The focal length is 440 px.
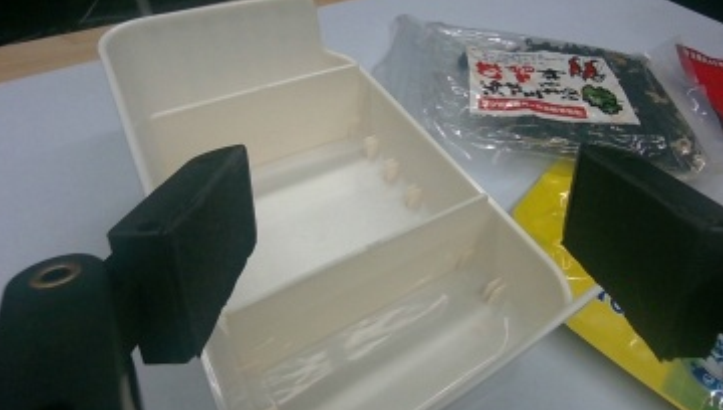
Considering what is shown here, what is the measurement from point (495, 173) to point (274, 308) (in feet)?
0.62

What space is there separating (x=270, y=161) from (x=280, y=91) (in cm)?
5.2

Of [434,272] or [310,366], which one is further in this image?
[434,272]

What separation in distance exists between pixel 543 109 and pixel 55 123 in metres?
0.35

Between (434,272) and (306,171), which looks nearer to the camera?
(434,272)

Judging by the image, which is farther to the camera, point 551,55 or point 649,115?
point 551,55

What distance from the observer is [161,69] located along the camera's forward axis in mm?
248

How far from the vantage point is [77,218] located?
260 mm

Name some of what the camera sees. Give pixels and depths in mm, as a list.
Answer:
- tray (239, 53): 266 mm

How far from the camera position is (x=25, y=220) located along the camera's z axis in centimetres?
25.8

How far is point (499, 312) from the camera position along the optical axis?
0.735ft

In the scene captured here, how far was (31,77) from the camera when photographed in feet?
1.15

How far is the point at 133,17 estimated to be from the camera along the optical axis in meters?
1.70

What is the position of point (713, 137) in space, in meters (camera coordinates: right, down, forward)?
(0.277, -0.053, 0.324)

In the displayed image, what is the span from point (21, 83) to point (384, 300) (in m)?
0.33

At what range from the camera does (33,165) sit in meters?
0.29

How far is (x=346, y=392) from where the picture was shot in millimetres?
198

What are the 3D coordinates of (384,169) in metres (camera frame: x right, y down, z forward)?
(0.015, -0.023, 0.283)
